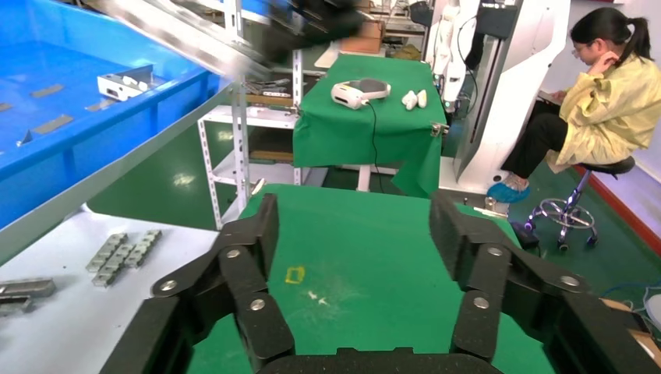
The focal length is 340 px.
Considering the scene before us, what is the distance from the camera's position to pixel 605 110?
57.12 inches

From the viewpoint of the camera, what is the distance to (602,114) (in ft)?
4.809

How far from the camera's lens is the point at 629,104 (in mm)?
1440

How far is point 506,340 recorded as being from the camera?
0.444 m

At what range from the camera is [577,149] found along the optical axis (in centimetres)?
155.1

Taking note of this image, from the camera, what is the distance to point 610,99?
4.703 feet

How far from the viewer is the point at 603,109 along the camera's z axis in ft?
4.762

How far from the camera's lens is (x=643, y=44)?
4.833 ft

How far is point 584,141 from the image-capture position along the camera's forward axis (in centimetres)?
153.3
